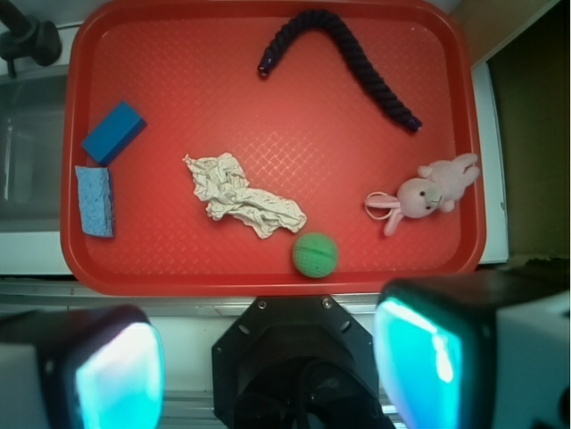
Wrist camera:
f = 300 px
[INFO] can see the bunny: True.
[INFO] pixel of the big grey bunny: Big grey bunny not found.
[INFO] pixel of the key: No key in this image.
